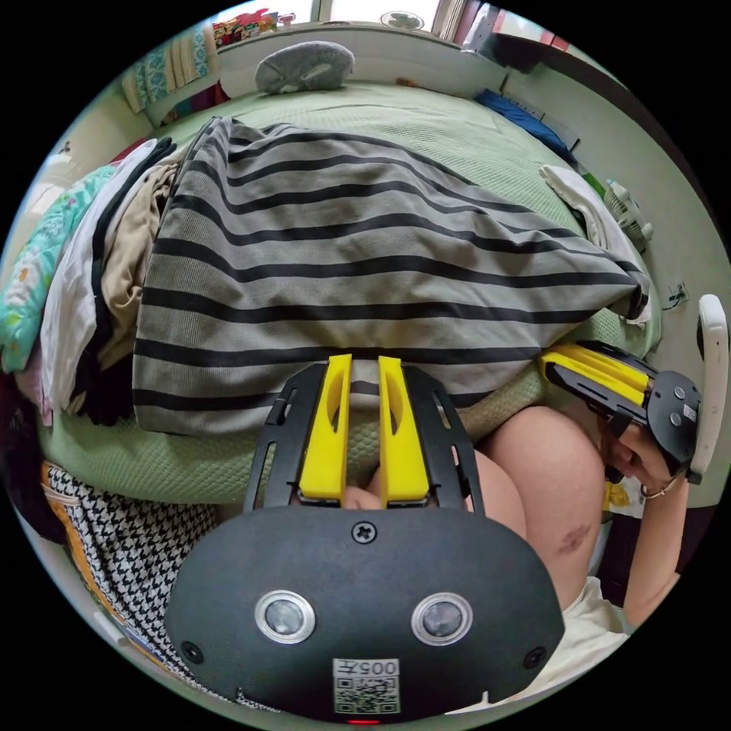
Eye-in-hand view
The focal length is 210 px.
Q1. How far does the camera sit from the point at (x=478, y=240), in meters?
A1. The depth is 0.165 meters.

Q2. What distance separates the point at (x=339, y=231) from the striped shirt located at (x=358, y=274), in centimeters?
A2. Roughly 4.2 centimeters in a straight line.

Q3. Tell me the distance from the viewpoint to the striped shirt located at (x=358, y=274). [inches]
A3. It's about 6.2 inches away.

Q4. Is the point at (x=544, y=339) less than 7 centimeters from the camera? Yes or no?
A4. No.

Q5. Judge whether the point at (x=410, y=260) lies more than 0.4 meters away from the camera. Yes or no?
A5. No.

